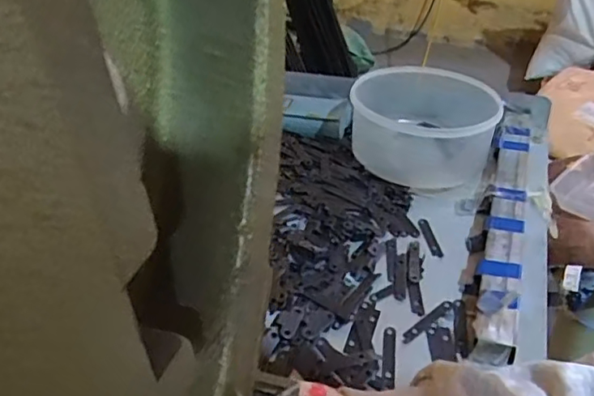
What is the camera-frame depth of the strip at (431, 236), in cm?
51.6
